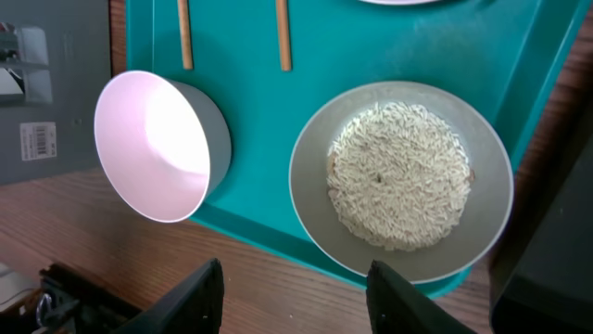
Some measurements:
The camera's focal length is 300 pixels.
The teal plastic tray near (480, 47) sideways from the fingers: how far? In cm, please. 10.7 right
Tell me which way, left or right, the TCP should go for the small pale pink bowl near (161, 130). left
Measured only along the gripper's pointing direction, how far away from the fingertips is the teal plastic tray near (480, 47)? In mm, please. 114
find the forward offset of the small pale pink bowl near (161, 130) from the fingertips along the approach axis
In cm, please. 18.0
